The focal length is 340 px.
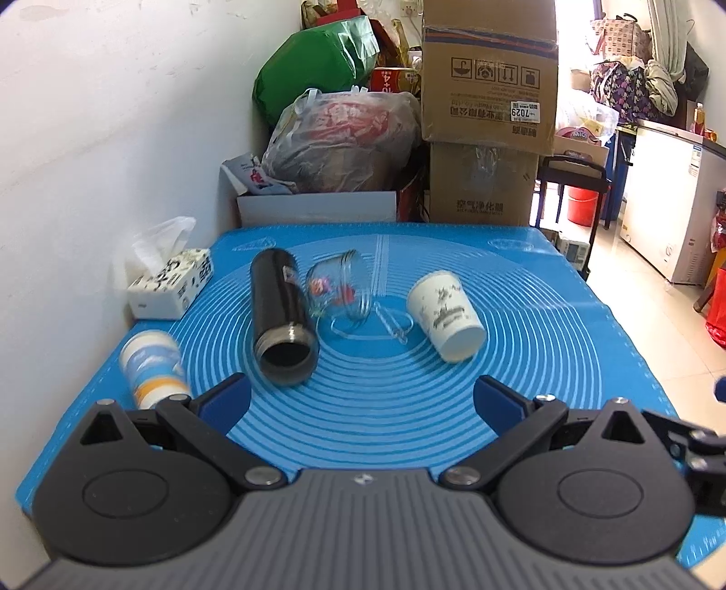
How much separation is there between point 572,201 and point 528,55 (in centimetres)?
183.7

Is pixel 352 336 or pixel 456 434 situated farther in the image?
pixel 352 336

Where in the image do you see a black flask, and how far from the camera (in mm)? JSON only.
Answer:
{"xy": [282, 317], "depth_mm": 311}

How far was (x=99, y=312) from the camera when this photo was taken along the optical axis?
35.1cm

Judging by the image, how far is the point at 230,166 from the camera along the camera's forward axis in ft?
2.144

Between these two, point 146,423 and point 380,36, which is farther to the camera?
point 380,36

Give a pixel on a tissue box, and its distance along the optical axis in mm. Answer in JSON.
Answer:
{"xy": [175, 283], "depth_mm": 400}

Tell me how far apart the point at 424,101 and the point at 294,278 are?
16.04 inches

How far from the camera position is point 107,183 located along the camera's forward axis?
34.6 centimetres

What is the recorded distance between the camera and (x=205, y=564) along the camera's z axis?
0.113ft

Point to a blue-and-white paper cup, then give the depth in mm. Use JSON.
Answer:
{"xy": [152, 367], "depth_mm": 256}

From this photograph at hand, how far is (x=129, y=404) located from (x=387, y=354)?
11.36 inches

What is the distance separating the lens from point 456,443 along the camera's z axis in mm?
253

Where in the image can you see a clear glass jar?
[338, 290]

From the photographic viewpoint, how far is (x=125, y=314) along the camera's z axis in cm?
40.4

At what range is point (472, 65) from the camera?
0.472 m

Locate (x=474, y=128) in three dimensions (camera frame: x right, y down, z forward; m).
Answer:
(0.201, -0.306, 0.540)

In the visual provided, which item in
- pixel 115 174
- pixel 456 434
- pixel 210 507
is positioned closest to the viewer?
pixel 210 507

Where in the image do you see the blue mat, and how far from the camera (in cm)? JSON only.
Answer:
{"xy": [386, 408], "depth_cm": 29.1}

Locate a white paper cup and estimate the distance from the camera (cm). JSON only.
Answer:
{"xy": [445, 315], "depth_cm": 32.1}

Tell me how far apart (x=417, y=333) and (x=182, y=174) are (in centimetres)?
49.2

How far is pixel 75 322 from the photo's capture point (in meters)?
0.306

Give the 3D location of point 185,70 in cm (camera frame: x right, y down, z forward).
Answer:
(-33.3, -42.2, 46.1)
